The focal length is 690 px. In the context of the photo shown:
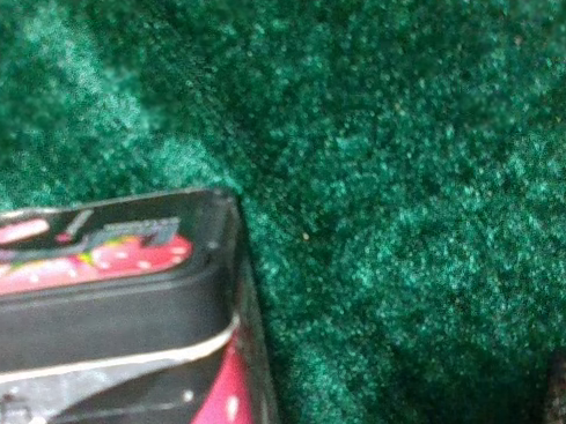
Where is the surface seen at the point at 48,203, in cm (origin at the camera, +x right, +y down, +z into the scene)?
(-3.8, -0.1, 11.2)

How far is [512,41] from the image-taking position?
109 mm

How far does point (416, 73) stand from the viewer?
110mm

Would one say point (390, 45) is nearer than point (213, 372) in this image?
No

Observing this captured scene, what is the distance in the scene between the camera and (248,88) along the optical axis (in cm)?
10.9

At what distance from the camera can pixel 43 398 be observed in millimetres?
75

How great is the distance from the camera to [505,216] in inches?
4.57

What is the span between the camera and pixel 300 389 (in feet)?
0.403

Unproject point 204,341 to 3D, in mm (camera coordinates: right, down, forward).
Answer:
(-9, 14, 75)

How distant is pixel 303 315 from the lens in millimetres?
119

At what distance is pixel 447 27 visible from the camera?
10.8 centimetres

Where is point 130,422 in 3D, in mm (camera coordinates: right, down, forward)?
(-17, 23, 76)

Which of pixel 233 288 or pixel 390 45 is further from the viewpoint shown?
pixel 390 45

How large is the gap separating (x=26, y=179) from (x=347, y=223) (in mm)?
53

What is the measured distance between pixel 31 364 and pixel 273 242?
0.050m

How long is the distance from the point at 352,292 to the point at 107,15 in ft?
0.194

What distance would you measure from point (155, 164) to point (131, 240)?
27 mm

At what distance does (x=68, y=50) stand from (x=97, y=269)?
4.4cm

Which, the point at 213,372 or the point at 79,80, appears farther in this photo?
the point at 79,80

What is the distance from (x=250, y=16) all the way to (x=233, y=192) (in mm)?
27

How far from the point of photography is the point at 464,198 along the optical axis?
0.115 m
